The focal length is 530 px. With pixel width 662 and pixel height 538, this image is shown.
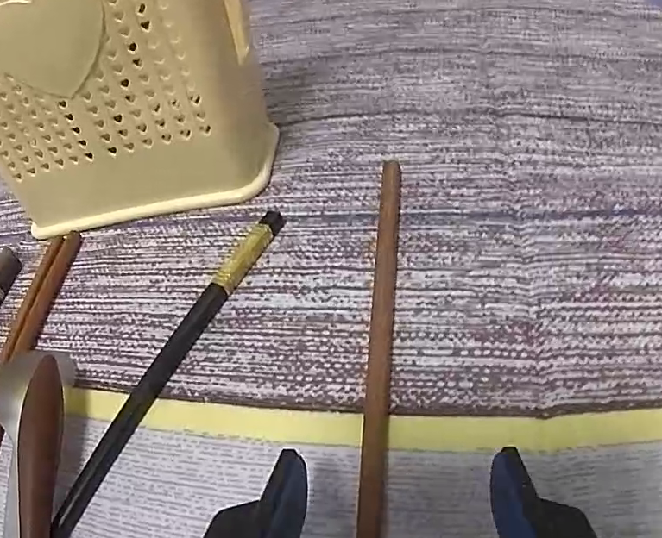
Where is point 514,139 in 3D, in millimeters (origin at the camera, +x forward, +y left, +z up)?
(231, -83, 62)

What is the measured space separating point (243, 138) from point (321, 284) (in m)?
0.077

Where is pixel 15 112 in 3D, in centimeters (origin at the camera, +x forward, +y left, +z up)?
(19.6, 13.9, 7.1)

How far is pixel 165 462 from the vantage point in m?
0.150

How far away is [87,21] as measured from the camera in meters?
0.167

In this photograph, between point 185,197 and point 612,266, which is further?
point 185,197

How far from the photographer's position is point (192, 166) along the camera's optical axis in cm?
22.2

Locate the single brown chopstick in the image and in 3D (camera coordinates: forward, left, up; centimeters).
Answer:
[375, 460], at (13.7, -1.2, -5.2)

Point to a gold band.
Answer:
[241,261]

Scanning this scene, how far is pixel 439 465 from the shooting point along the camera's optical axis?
133mm

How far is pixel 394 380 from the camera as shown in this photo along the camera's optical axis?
6.11 inches

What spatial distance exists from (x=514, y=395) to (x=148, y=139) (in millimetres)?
174

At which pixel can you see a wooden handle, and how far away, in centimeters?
(39, 444), 14.3 centimeters

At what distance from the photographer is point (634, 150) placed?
8.43 inches

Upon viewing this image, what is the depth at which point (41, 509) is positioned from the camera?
0.131 meters

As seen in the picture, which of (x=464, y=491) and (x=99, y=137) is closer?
(x=464, y=491)

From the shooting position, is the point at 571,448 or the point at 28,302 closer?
the point at 571,448

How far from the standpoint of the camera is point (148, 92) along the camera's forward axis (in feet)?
0.638

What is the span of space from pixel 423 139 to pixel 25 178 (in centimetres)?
19.2

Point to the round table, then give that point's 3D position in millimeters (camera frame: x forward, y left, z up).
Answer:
(570, 201), at (194, -94, 29)

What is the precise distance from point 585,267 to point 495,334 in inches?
1.73
